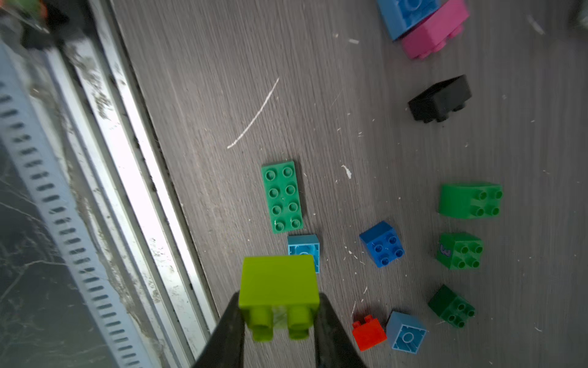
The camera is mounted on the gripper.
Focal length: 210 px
[request] At what distance from the camera does point 131,344 appear? [metres]
[reply] 0.243 m
[request] how far away is the lime brick at 278,280 from the green plate at 282,196
[metres]
[reply] 0.121 m
[request] The green plate at 282,196 — depth? [metres]
[reply] 0.197 m
[request] Along the viewing direction, how far away is the lime brick at 278,280? [metres]
[reply] 0.079 m
[request] Depth of point 279,83 minus depth of point 295,315? [metres]
[reply] 0.119 m
[request] i need the depth for point 137,83
[metres]
[reply] 0.195 m
[request] Measure point 401,343 to point 131,344, straight line. [metres]
[reply] 0.317 m
[request] distance camera point 401,343
[metres]
[reply] 0.238 m
